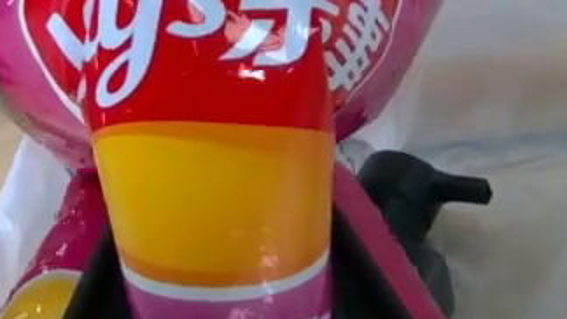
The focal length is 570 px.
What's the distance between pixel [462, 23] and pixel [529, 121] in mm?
It's about 39 mm.
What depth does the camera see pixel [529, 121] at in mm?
It's roughly 192 mm from the lens.
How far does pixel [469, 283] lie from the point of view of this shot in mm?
Close to 190 mm.
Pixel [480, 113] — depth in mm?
Depth: 201 mm.
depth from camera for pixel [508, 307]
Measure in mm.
Roughly 182 mm from the viewpoint.
